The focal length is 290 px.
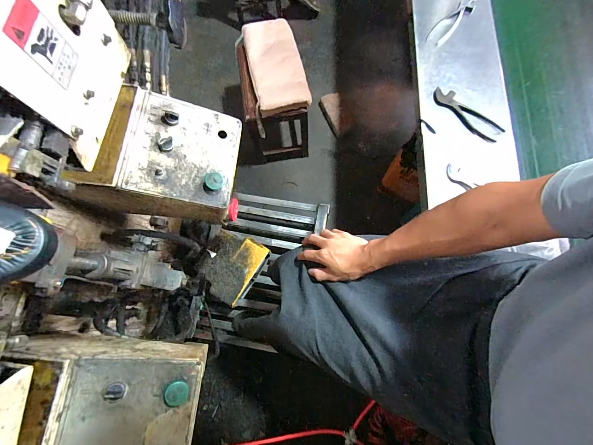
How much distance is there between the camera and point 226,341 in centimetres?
106.4

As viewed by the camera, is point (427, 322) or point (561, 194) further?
point (427, 322)

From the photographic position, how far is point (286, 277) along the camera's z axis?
65.7cm

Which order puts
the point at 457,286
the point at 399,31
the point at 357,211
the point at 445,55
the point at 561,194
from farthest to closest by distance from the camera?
the point at 399,31 > the point at 357,211 > the point at 445,55 > the point at 457,286 > the point at 561,194

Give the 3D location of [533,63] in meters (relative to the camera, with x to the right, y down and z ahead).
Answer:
(0.706, -0.472, 0.862)

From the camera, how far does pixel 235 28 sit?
1785 millimetres

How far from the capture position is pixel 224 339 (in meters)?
1.07

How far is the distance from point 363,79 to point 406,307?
5.058 ft

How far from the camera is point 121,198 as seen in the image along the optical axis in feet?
2.17

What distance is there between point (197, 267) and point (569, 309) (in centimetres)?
100.6

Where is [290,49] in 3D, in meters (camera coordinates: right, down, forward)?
(-0.024, -0.709, 1.184)

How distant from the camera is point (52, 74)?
344 millimetres

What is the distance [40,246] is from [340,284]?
1.564 feet

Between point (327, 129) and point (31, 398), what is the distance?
1.55m

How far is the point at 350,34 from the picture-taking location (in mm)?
1735

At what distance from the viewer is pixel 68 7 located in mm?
354

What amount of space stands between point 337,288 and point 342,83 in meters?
1.49

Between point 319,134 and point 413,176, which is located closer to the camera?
point 413,176

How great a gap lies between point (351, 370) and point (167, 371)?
1.134ft

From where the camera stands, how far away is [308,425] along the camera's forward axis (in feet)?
4.01

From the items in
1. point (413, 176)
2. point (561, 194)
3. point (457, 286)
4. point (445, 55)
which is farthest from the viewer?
point (413, 176)

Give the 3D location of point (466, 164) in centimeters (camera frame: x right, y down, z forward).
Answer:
(42.1, -14.3, 71.8)
